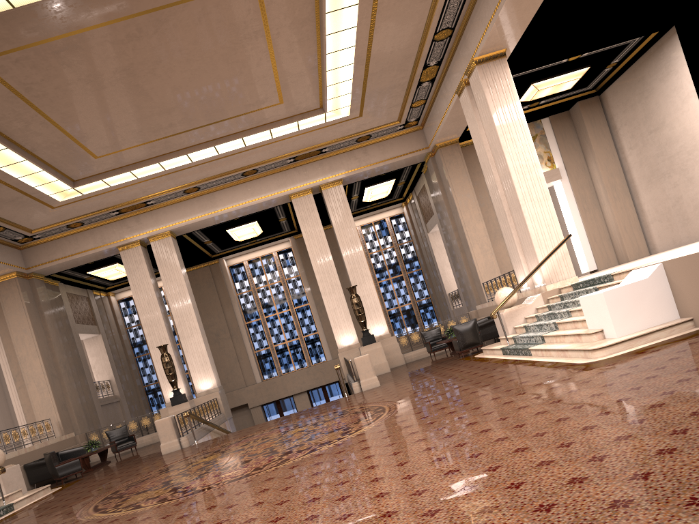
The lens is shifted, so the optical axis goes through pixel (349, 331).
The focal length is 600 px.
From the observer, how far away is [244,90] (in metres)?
13.8

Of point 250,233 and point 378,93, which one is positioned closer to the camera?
point 378,93

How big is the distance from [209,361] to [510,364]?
11558 mm

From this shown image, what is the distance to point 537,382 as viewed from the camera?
7625mm

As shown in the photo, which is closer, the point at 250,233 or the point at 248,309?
the point at 250,233

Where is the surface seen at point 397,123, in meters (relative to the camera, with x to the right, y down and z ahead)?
(1.50, -6.46, 18.69)

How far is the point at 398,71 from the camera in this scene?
49.6ft

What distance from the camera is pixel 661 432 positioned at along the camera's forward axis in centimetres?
403

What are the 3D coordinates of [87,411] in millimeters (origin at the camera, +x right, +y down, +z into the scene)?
(-8895, 2722, 20435)

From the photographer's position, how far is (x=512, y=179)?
1324 cm

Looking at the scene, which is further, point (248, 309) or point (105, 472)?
point (248, 309)

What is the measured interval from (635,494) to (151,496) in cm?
679

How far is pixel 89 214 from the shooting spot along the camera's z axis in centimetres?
1830

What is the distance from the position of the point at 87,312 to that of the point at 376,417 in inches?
708

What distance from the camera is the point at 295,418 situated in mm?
12752

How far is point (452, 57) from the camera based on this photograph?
14814 millimetres

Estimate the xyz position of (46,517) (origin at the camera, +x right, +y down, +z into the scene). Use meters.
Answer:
(-4.77, 2.93, 9.44)

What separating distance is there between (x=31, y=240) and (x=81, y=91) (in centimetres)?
875

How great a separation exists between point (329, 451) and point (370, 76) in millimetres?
10794

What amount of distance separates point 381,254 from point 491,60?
14.0 metres

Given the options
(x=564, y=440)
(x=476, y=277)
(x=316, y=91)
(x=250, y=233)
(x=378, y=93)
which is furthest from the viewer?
(x=250, y=233)

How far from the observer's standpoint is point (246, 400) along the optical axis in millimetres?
25634

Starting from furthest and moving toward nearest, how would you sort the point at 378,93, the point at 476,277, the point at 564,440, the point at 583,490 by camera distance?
the point at 476,277 > the point at 378,93 > the point at 564,440 > the point at 583,490
